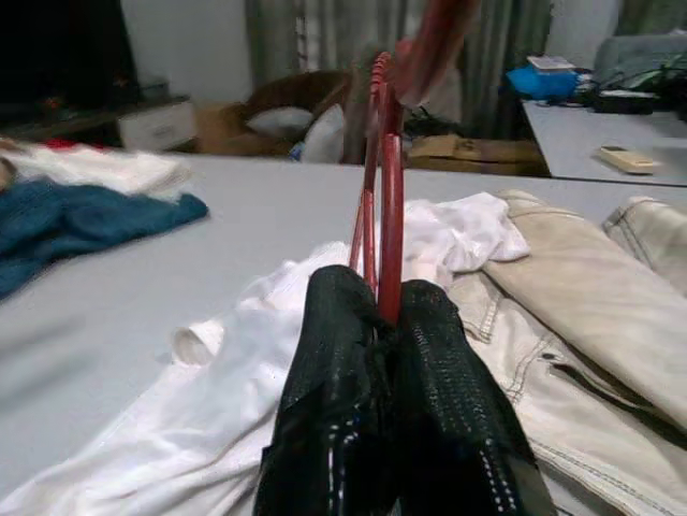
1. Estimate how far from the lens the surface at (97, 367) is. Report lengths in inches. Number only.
13.5
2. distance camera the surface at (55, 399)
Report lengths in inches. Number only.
12.4
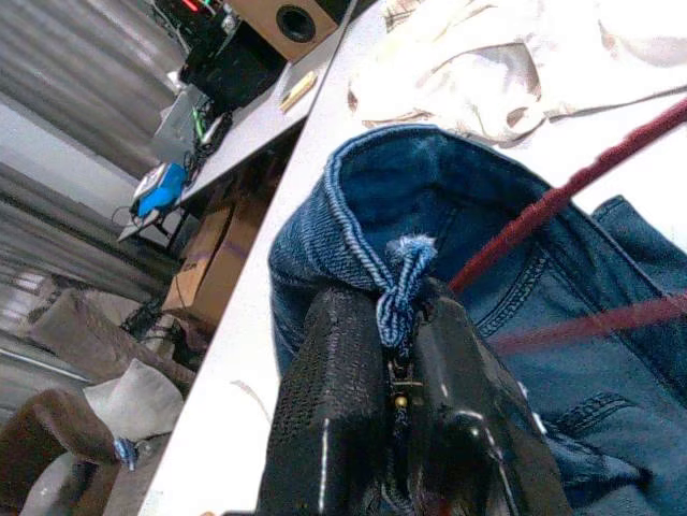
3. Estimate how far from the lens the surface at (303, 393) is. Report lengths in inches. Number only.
2.4
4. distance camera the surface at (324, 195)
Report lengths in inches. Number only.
3.6
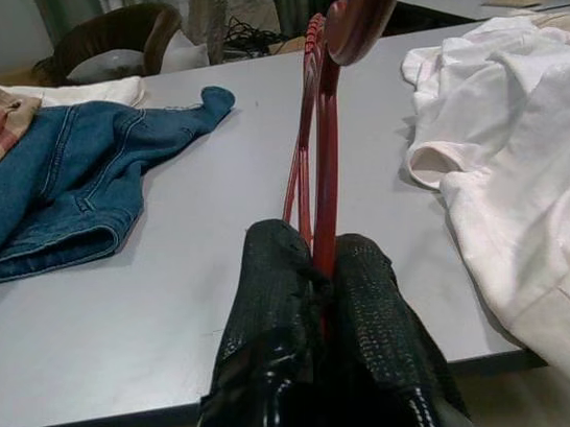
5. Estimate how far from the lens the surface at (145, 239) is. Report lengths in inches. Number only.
12.7
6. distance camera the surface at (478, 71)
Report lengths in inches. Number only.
14.2
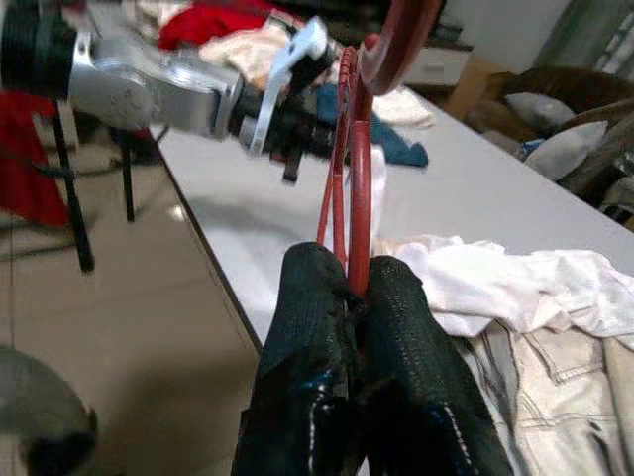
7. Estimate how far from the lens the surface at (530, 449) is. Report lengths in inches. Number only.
11.4
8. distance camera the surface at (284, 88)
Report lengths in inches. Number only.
12.8
